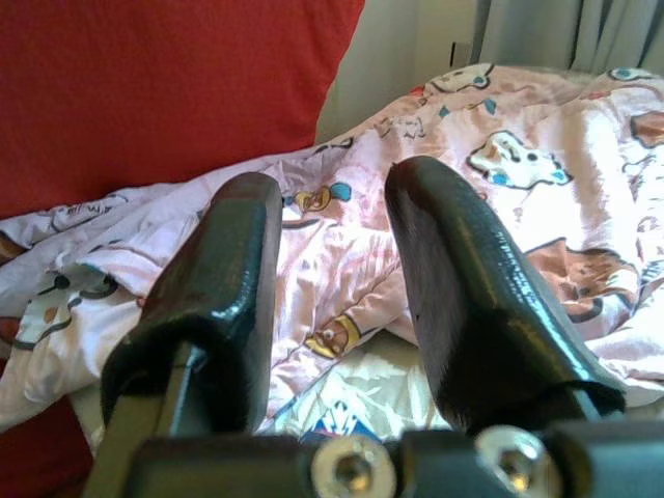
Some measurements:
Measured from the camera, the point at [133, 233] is 61 cm away.
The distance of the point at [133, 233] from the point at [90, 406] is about 24 cm.
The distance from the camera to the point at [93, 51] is 51 cm.
